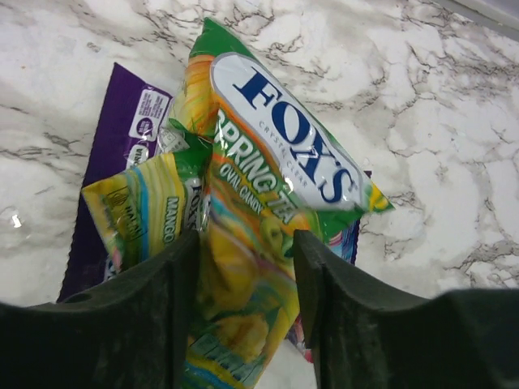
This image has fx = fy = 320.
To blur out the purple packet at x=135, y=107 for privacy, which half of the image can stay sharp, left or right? right
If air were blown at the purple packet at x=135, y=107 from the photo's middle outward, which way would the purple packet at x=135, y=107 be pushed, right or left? left
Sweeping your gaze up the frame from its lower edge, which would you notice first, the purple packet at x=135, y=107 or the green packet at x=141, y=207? the green packet
